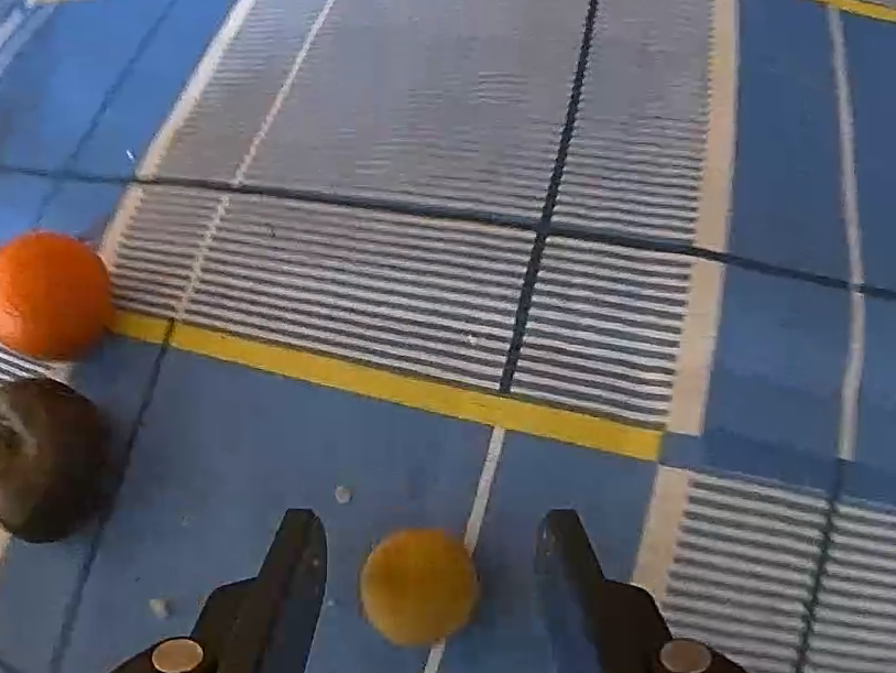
1. Does the small round tan-yellow fruit located at [419, 586] measure wider than 11 mm across? (yes/no)
yes
2. From the camera, how far is the small round tan-yellow fruit located at [419, 586]? A rough figure will do.
about 125 mm
